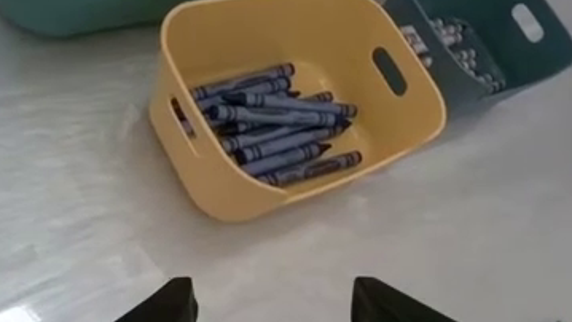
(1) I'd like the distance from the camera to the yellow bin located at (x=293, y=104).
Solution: Roughly 317 millimeters
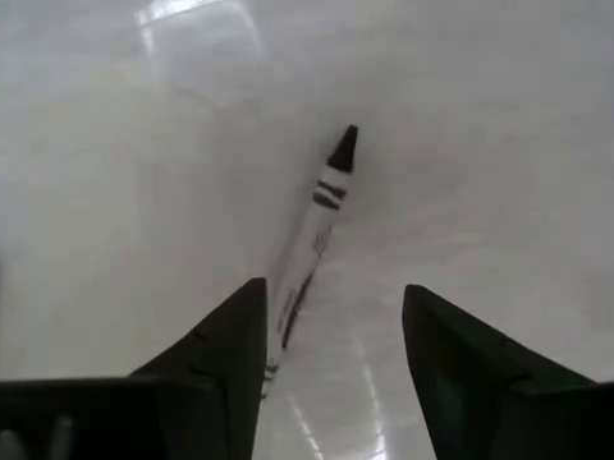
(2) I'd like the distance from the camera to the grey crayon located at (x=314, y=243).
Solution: Roughly 126 millimeters
